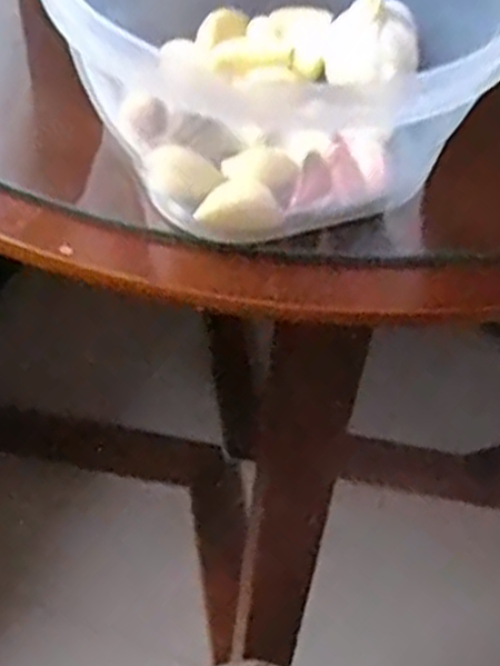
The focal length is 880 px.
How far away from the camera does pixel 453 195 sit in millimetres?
883

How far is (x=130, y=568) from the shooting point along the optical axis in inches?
36.06

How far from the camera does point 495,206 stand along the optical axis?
0.87 m

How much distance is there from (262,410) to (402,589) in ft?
0.85

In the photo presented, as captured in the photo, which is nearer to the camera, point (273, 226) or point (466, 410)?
point (273, 226)

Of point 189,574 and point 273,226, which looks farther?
point 189,574

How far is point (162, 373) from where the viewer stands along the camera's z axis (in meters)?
0.94

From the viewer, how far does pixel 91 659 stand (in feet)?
2.92

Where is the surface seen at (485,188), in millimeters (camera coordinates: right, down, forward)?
(223, -134, 872)

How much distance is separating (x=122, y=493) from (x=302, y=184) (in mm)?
681

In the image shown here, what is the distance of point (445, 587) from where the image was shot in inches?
37.52

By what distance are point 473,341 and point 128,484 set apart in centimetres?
38.9

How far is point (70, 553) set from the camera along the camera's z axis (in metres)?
0.92

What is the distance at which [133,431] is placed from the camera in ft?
3.10

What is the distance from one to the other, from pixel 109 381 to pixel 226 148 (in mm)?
643

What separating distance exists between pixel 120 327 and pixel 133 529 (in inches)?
8.54

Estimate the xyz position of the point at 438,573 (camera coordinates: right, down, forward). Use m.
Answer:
(0.207, 0.265, 0.953)

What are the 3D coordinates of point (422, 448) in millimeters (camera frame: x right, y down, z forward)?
(184, 125, 937)

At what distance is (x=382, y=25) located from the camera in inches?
13.19

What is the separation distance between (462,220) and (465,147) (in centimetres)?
6.9
